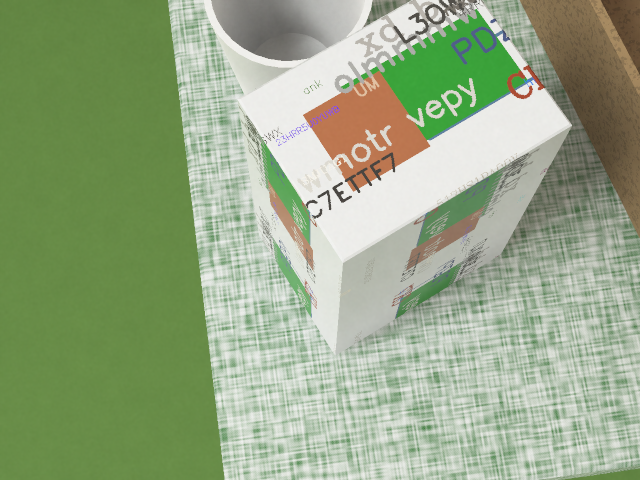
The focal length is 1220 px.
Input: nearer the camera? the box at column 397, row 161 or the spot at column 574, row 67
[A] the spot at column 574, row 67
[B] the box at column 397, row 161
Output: [B] the box at column 397, row 161
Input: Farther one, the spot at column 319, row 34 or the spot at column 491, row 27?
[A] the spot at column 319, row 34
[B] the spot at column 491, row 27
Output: [A] the spot at column 319, row 34
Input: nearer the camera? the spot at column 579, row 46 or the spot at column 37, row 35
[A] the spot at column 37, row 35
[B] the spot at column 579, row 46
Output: [B] the spot at column 579, row 46
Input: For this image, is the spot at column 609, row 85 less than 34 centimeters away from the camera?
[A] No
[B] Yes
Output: [A] No
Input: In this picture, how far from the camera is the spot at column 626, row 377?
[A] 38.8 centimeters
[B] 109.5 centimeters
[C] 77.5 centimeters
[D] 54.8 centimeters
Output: [D] 54.8 centimeters
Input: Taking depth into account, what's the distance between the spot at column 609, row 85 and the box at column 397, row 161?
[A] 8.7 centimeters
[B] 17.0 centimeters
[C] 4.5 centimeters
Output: [B] 17.0 centimeters
